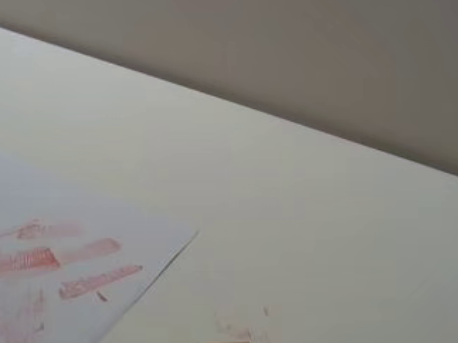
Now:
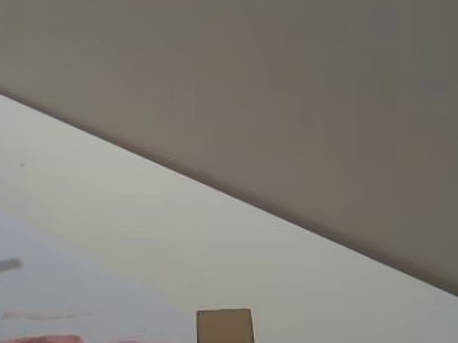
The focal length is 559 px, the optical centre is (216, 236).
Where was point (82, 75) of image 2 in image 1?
out of view
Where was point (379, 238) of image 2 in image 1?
[313, 103]
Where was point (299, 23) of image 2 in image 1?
out of view
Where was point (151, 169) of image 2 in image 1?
[64, 52]
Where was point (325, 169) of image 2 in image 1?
[250, 29]
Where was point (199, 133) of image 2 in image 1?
[111, 4]
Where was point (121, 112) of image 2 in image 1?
out of view
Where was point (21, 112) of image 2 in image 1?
out of view
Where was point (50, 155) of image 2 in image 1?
out of view
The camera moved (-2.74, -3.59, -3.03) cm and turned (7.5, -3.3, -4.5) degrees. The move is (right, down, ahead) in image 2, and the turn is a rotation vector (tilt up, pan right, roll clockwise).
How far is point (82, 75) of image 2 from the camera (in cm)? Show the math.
Match in image 1: out of view, so can't triangulate
Depth by eye ≈ 52.5 cm
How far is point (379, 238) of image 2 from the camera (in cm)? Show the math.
Match in image 1: (313, 103)
Lens distortion: small
Corrected for the turn = (313, 103) rotated by (-7.5, 3.3, 4.5) degrees = (351, 186)
Disparity in y = 186 − 238 = -52 px
Pixels from centre = 186 − 236 = -50 px
Depth = (focal length × move down − pixels from centre × move ahead) ÷ disparity = (559 × (-3.59) − (-50) × (-3.03)) ÷ (-52) = (-2006.81 − 151.5) ÷ (-52) = -2158.31 ÷ (-52) = 41.5 cm
